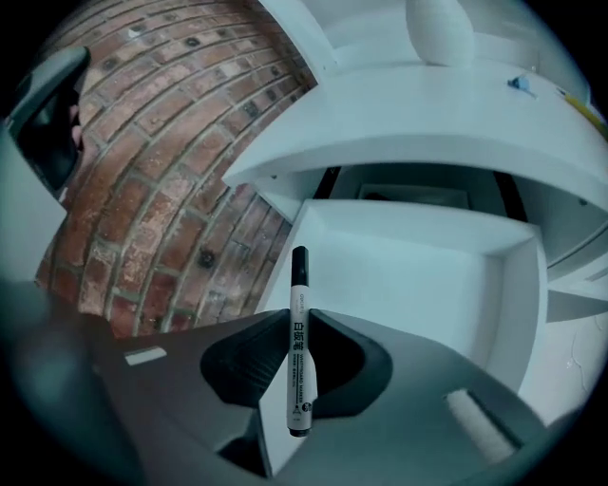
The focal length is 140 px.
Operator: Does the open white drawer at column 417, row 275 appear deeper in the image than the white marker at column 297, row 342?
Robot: yes
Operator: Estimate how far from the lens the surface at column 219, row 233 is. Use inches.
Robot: 11.0 inches
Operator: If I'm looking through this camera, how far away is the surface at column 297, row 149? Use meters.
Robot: 0.084 meters
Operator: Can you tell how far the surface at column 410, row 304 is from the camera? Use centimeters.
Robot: 16.3 centimeters
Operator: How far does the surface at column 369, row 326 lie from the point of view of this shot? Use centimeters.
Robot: 7.5 centimeters
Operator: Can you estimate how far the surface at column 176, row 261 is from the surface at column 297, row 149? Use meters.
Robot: 0.284 meters
